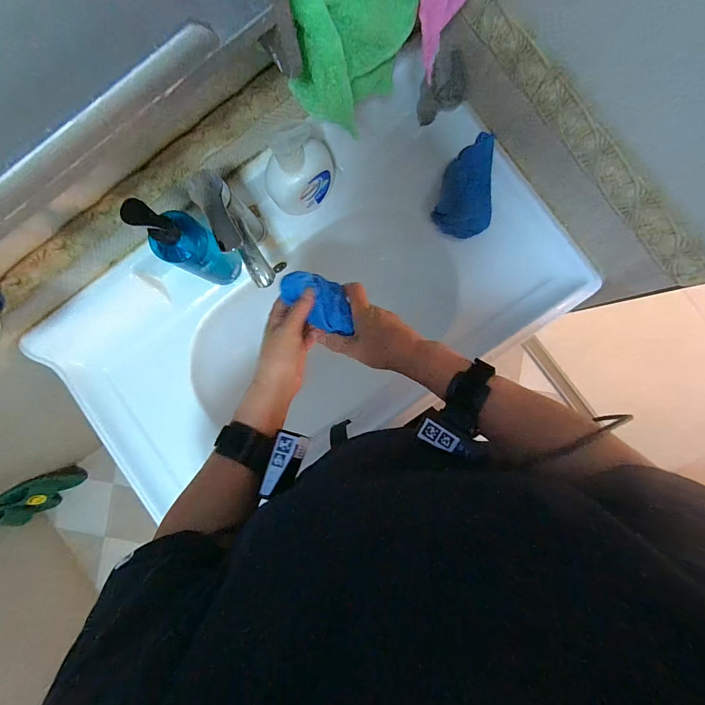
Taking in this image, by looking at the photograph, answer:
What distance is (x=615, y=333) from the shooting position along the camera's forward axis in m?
1.571

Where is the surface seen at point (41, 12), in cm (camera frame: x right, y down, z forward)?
(-22.5, -24.5, 25.6)

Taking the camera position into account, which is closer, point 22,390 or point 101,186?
point 101,186

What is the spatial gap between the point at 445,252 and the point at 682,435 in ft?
4.370

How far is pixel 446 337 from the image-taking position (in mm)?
595

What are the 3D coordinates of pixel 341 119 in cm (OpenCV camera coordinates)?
(-1.1, -23.9, 36.2)

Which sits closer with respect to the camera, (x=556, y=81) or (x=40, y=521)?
(x=556, y=81)

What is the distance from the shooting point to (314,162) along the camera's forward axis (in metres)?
0.500

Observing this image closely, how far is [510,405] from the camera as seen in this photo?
0.341 metres

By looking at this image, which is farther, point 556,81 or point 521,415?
point 556,81

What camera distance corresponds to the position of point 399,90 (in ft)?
1.831

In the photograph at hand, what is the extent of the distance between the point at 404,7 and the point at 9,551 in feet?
6.422

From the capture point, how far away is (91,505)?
148.5cm

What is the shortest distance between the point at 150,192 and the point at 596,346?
1.812m

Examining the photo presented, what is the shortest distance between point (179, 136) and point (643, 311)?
5.818 feet

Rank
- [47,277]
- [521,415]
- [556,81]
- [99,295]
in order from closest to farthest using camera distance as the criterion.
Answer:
[521,415] < [556,81] < [47,277] < [99,295]

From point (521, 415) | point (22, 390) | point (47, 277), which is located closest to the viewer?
point (521, 415)

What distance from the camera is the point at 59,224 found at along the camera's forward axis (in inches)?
16.97

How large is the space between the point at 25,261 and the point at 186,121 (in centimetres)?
26.8

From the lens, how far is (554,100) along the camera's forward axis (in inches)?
16.88

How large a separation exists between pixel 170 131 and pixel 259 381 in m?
0.316

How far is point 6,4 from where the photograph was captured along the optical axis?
0.806ft

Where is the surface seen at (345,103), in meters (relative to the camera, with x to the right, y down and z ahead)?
(-0.007, -0.243, 0.345)
